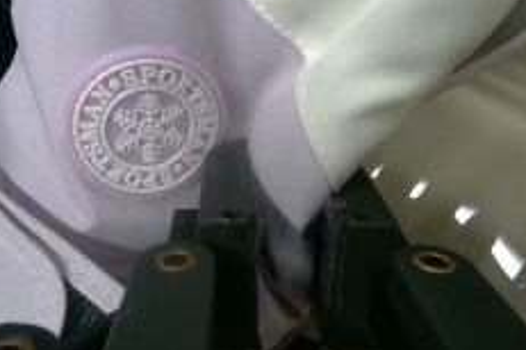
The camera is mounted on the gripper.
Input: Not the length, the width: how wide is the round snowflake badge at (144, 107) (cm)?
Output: Around 2.6 cm across.
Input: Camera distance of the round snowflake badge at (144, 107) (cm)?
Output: About 9.0 cm from the camera.
